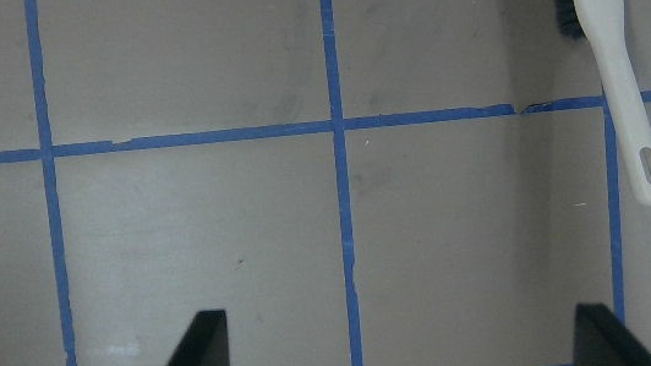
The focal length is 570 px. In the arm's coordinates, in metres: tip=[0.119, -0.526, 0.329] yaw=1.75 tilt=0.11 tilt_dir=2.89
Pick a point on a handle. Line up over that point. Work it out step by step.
Handle: at (638, 153)
Spot straight below the gripper: (355, 182)
Offset right in the image ≈ 0.207 m
Offset up in the image ≈ 0.026 m
Image right, in the arm's axes = (cos(yaw), sin(yaw)) = (cos(1.75), sin(1.75)) = (-0.178, 0.984)
Image up, in the arm's axes = (-sin(yaw), cos(yaw)) = (-0.984, -0.178)
Move = offset right · image right + offset up · image up = 0.207 · (-0.178, 0.984) + 0.026 · (-0.984, -0.178) = (-0.062, 0.199) m
Goal = tip + move = (0.119, -0.526) + (-0.062, 0.199) = (0.057, -0.327) m
Distance to move = √((-0.062)² + 0.199²) = 0.208 m
Lined up already (within 0.02 m)? 0.208 ≥ 0.02, so no
